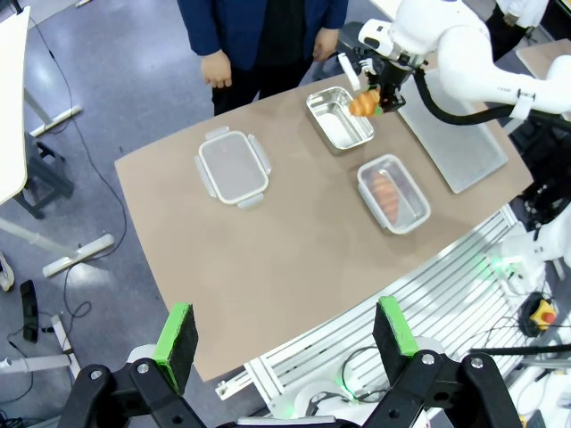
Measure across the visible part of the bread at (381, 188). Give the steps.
Real size ≈ 11.9 cm
Endpoints: (372, 174), (398, 212)
Apparent size = √((398 - 372)² + (212 - 174)²) = 46 px
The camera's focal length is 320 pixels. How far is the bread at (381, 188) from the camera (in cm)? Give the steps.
Distance = focal length · real size / apparent size = 320 · 11.9 / 46 = 82.8 cm
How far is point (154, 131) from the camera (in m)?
1.81
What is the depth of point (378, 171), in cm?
81.8
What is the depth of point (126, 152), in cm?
175.1
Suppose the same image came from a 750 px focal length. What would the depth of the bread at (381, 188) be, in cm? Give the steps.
Distance = focal length · real size / apparent size = 750 · 11.9 / 46 = 194.0 cm
